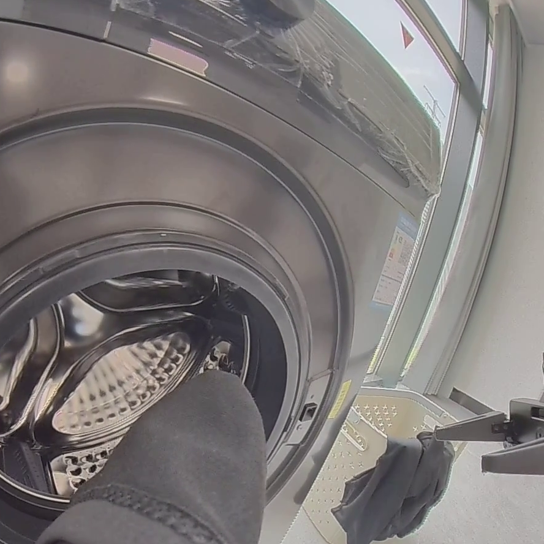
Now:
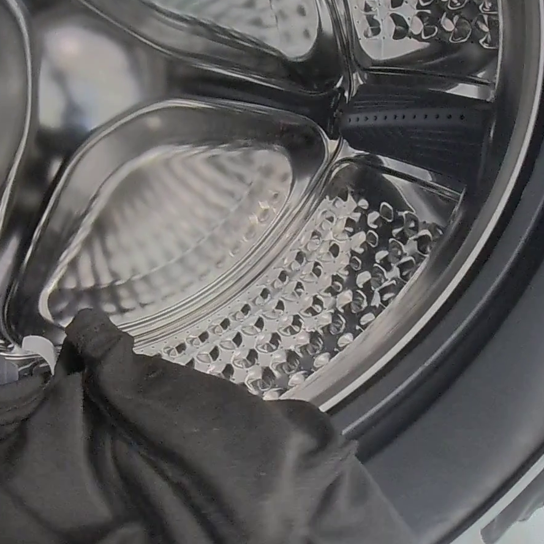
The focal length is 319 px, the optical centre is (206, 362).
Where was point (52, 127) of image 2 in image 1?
[68, 347]
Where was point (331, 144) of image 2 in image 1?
[211, 321]
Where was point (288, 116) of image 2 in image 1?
[183, 315]
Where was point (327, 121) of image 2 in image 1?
[207, 310]
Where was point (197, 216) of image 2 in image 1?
[136, 371]
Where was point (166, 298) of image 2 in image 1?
[121, 413]
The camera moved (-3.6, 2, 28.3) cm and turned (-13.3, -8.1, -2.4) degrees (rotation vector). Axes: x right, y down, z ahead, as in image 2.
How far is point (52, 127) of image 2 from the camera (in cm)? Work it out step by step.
Match in image 1: (68, 347)
Lens distortion: too large to triangulate
Estimated depth ≈ 17.0 cm
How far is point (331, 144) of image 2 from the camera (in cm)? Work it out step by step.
Match in image 1: (211, 321)
Lens distortion: too large to triangulate
Estimated depth ≈ 29.1 cm
